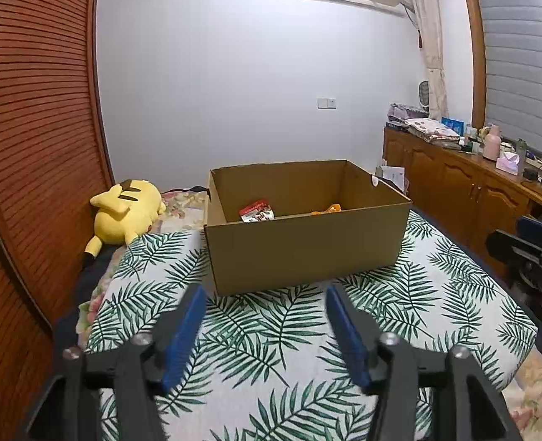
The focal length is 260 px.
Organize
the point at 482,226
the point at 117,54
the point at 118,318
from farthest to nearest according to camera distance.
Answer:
the point at 117,54
the point at 482,226
the point at 118,318

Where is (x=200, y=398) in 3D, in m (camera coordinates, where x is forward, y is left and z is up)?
(0.221, 0.075, -0.193)

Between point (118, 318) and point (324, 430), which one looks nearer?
point (324, 430)

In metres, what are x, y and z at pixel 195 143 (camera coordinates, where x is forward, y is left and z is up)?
(1.993, 0.621, 0.636)

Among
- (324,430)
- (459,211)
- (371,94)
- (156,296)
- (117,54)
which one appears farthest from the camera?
(371,94)

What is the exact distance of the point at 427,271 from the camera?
0.386m

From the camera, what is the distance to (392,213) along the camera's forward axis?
0.353 m

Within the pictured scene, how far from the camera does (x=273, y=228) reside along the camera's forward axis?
321 millimetres

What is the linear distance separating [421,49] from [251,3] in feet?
5.441

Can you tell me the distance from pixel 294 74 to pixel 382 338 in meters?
2.158

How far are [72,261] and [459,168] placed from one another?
2.077m

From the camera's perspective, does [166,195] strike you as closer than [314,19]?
Yes

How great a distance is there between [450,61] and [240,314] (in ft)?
7.882

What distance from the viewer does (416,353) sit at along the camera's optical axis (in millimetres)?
69

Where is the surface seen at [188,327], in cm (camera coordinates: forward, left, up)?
(9.2, 3.3, -4.2)

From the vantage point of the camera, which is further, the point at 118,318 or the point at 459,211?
the point at 459,211

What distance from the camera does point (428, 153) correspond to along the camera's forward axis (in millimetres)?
1611

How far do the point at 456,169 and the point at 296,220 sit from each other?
5.264 feet

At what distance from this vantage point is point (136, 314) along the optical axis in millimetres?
323

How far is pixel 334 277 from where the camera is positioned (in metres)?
0.394

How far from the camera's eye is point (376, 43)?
5.775 feet

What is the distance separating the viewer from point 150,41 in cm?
149.9

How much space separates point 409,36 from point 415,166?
1.354 metres
